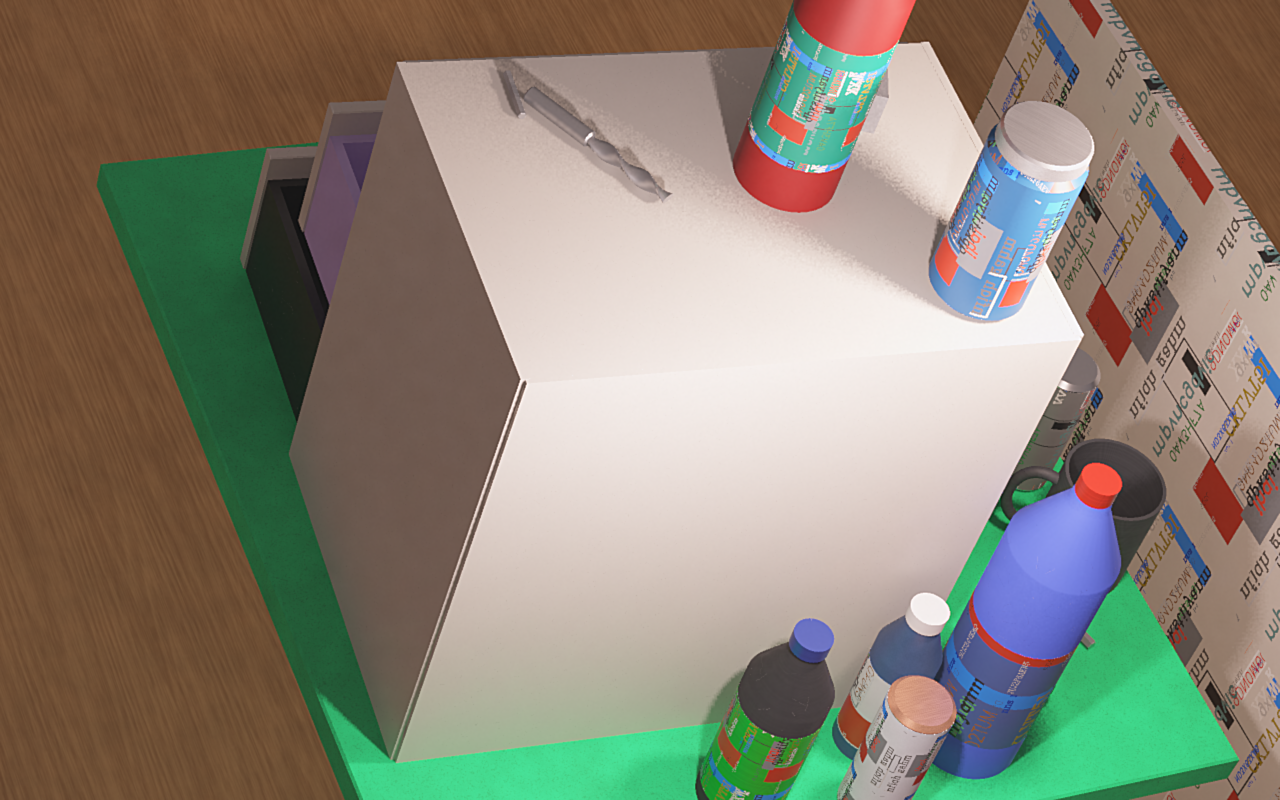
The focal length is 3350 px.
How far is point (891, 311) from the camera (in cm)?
229.6
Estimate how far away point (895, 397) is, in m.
2.308
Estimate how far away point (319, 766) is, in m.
3.491
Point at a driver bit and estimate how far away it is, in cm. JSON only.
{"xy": [514, 94], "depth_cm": 233.7}
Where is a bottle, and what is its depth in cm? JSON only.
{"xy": [1027, 621], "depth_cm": 245.7}
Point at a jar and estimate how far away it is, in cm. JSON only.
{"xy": [1011, 210], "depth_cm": 223.2}
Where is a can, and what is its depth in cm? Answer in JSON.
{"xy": [900, 741], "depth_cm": 245.3}
